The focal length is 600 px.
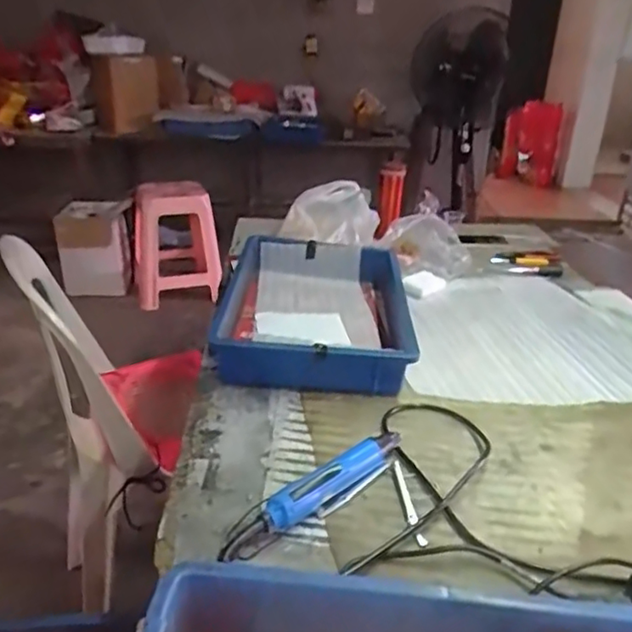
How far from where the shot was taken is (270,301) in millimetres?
1135

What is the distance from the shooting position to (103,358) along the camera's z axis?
1.278m

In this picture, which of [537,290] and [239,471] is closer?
[239,471]

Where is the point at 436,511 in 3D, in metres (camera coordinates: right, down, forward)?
(0.127, 0.207, 0.637)

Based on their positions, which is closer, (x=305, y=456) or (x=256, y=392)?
(x=305, y=456)

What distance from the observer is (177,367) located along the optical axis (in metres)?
1.263

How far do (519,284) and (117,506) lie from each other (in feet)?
2.912

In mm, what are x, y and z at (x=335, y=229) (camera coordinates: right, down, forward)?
(44, -200, 1398)

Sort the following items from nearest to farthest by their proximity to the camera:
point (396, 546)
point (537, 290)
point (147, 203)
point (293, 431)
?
point (396, 546) < point (293, 431) < point (537, 290) < point (147, 203)

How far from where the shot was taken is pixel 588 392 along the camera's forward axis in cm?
89.2

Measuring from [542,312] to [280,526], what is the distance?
0.706 metres

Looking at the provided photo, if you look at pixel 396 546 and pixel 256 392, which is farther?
pixel 256 392

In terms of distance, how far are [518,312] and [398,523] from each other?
1.988ft

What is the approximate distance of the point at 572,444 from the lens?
0.774 metres

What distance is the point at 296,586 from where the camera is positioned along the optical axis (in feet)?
1.526

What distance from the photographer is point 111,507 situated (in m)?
1.064

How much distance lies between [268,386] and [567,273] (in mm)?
832

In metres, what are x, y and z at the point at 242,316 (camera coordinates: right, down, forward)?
(-0.125, 0.001, 1.024)

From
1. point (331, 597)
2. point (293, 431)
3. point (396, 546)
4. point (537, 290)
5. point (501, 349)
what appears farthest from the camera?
point (537, 290)

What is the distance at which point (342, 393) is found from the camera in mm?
864

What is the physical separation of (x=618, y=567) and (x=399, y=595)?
0.232 metres

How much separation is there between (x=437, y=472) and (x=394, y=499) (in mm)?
76

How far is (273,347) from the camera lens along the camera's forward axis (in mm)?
812
